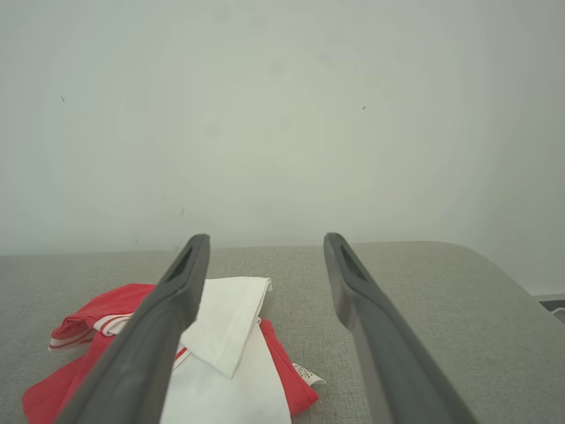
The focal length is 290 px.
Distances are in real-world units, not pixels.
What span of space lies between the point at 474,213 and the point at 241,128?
20.86 inches

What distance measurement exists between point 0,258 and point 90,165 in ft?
0.724

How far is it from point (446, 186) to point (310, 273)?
1.293 ft

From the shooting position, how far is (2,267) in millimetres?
431

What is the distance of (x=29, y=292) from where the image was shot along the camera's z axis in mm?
363

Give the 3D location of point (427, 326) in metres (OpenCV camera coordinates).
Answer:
(0.154, 0.122, 0.309)

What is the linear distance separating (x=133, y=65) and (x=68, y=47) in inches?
4.51

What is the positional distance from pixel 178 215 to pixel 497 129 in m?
0.664

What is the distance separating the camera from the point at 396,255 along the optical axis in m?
0.443

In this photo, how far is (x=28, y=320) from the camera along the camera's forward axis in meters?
0.314

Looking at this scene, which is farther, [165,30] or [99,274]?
[165,30]

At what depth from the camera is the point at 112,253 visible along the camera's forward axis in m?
0.461

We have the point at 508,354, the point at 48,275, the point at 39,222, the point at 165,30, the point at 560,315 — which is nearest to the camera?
the point at 508,354

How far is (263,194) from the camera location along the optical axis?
0.598m

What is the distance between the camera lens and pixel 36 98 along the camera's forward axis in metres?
0.505

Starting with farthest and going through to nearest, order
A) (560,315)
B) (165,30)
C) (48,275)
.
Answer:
(560,315) → (165,30) → (48,275)

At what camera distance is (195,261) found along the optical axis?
9.4 centimetres

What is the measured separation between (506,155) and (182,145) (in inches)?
25.49

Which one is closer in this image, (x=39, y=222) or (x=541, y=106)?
(x=541, y=106)

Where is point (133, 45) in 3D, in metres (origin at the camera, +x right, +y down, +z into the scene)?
(-0.254, -0.286, 0.479)

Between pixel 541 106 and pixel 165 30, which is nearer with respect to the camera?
pixel 165 30

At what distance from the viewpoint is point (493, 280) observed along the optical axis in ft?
1.305

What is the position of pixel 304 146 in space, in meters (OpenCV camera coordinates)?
(0.042, -0.127, 0.561)
